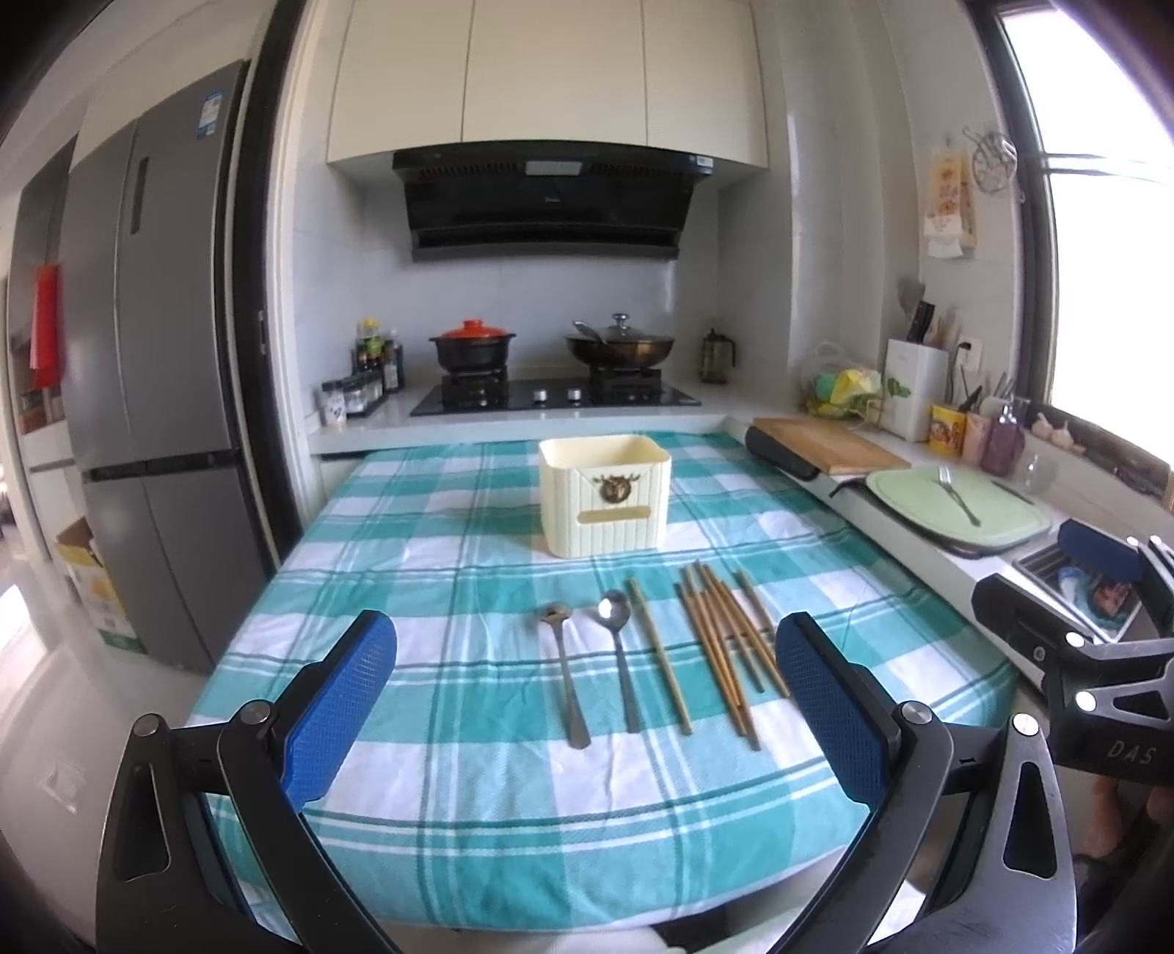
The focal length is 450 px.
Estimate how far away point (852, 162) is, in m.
0.870
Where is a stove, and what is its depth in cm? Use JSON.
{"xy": [609, 389], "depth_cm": 125.5}
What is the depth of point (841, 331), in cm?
111.2
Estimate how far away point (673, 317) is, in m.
1.549
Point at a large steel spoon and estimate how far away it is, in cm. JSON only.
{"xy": [556, 614], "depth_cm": 47.3}
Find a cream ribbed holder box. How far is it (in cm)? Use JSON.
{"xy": [605, 488], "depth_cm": 56.4}
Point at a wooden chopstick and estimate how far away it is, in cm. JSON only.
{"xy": [687, 597], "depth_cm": 50.5}
